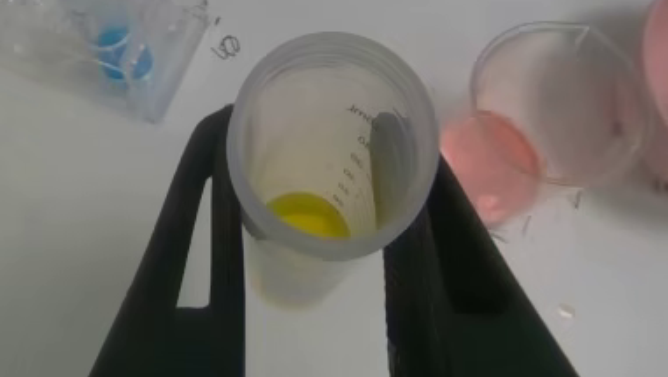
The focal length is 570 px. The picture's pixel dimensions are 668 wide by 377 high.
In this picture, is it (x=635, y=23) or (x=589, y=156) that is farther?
(x=635, y=23)

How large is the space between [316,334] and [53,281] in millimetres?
156

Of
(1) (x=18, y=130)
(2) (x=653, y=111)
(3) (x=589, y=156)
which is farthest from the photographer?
(3) (x=589, y=156)

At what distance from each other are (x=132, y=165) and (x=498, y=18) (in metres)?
0.260

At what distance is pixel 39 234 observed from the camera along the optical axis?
0.325 meters

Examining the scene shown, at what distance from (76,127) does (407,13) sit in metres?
0.231

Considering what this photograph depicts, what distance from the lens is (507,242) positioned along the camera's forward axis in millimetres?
351

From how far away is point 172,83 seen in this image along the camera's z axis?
35.1cm

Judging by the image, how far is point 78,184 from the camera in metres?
0.335

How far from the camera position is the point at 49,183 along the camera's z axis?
1.094 ft

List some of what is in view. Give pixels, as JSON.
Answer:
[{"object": "beaker", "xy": [577, 100]}]

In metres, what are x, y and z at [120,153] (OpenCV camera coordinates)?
(-0.134, -0.022, 0.342)

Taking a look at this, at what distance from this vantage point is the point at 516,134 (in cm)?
36.7

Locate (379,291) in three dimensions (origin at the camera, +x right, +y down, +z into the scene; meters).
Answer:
(0.025, 0.059, 0.336)

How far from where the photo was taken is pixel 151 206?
0.336 meters

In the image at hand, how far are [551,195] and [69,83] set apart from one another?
31.1 centimetres

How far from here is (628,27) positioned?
0.400 metres

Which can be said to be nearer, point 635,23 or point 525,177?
point 525,177
